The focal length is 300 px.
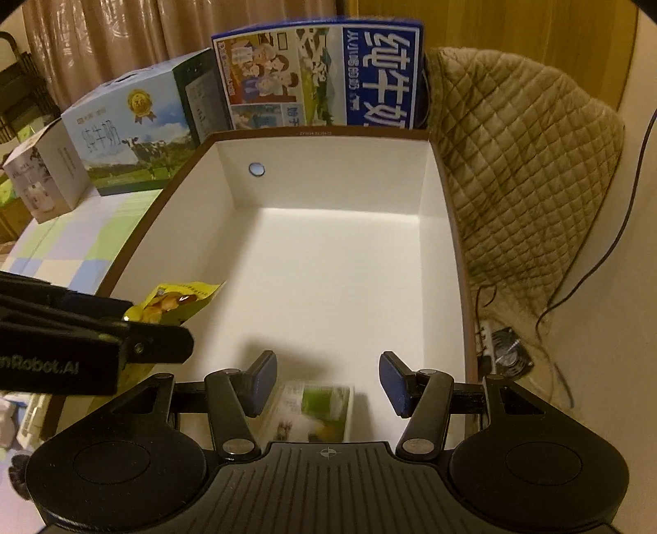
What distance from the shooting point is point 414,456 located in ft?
0.177

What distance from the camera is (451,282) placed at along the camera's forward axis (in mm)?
192

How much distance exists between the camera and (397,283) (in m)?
0.308

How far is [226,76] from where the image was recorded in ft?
1.143

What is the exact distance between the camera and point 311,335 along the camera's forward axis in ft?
0.916

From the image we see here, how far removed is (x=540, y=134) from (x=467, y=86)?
0.156 meters

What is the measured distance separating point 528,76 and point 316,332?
1.539 feet

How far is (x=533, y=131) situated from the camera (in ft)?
1.182

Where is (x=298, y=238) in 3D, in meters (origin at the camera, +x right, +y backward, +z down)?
(-0.034, -0.354, -0.052)

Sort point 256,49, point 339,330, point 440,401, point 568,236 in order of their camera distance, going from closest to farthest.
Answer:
point 440,401 < point 339,330 < point 256,49 < point 568,236

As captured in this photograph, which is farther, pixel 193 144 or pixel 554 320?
pixel 554 320

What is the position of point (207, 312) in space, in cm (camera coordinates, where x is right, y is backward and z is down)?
(-12.5, -30.0, 3.0)

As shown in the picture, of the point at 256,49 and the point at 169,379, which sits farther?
the point at 256,49

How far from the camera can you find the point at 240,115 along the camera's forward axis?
40.1 centimetres

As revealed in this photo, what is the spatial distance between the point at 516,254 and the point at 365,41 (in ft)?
1.598

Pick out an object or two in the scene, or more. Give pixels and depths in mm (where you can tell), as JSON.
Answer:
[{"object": "box", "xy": [337, 280], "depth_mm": 315}, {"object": "small pale carton", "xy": [44, 176]}, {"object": "small green-and-white pack", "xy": [315, 410], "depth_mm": 208}, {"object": "quilted cushion", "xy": [521, 164], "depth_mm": 409}]

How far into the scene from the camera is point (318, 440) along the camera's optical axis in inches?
7.64

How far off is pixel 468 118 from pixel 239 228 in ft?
1.198
